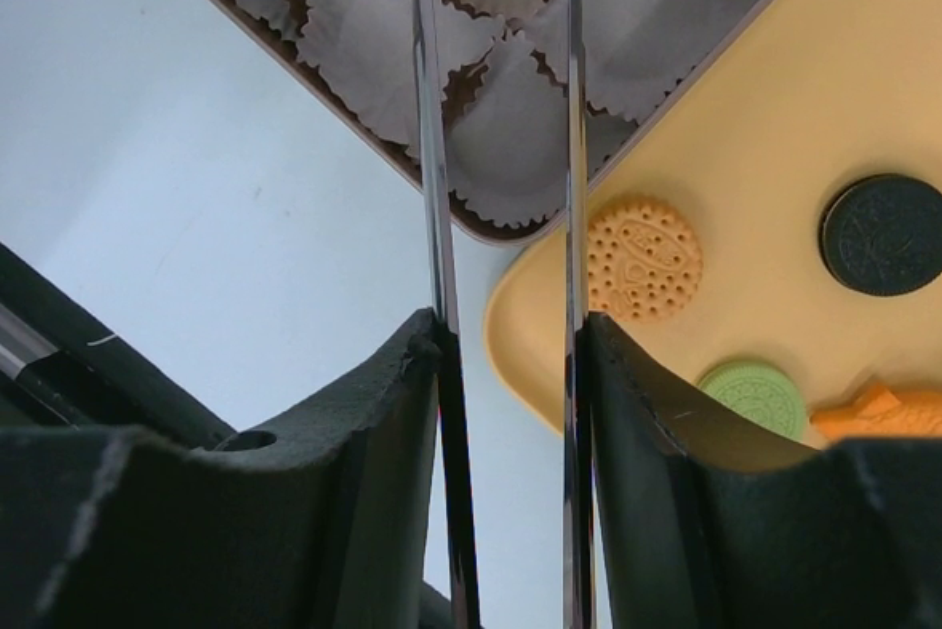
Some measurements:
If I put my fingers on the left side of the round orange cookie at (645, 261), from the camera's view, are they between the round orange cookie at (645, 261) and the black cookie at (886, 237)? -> No.
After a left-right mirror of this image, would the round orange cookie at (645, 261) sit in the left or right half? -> Left.
